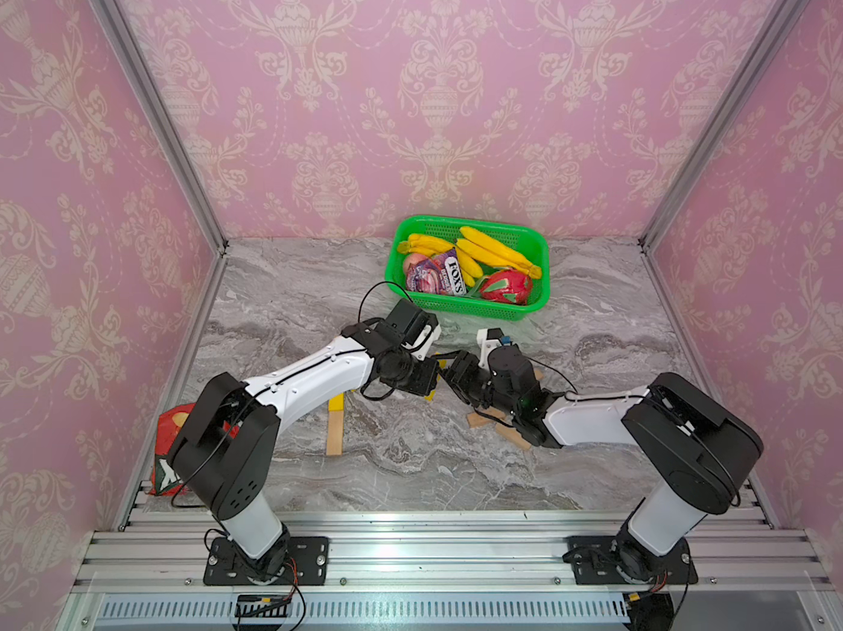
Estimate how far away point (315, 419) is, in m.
0.917
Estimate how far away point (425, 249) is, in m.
1.126
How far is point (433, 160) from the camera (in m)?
1.062
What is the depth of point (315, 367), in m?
0.553
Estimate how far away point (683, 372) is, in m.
0.984
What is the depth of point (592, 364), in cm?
99.8
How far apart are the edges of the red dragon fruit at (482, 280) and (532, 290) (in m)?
0.115
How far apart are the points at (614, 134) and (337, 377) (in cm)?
84.2
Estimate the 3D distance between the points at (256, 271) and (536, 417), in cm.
80.4
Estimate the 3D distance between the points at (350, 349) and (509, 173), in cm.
68.3
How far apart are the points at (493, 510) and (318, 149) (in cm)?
84.2
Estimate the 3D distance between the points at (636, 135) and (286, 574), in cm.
111.8
